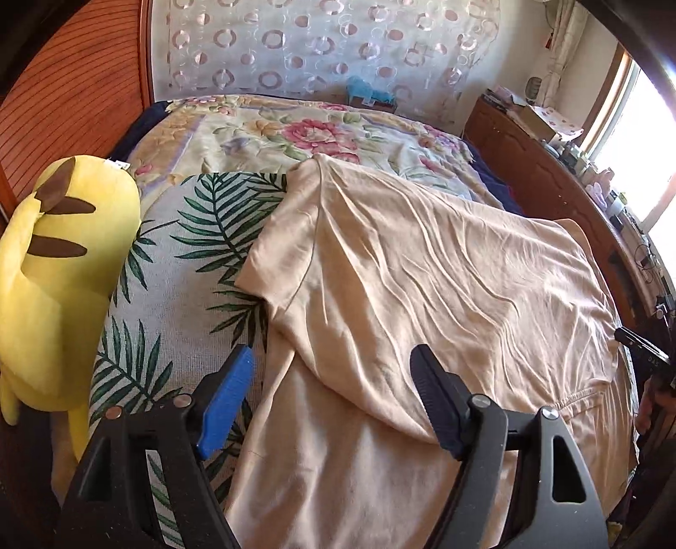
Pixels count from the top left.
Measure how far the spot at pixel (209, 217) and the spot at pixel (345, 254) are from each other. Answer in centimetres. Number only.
10.1
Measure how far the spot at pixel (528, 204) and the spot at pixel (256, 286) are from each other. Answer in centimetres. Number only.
167.8
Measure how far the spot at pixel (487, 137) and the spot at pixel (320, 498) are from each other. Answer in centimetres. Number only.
209.6
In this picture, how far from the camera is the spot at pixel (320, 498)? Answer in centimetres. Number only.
9.0
